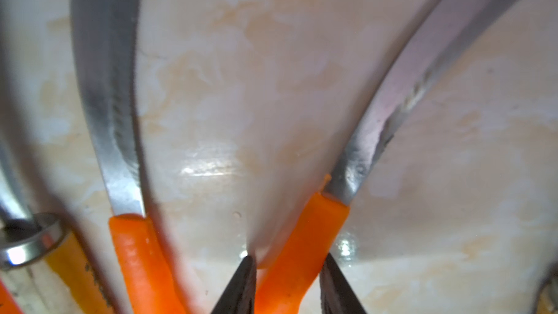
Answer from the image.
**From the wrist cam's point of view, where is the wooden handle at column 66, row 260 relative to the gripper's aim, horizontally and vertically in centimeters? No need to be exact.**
Left by 9 cm / up by 1 cm.

